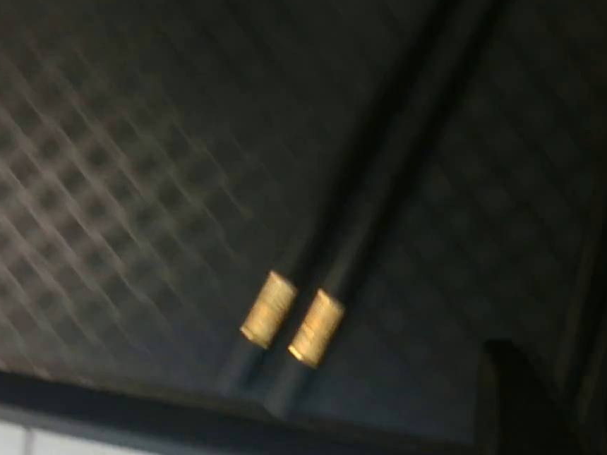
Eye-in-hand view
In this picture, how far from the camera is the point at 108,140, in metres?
Depth: 0.177m.
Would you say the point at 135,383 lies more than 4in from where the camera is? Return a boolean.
true
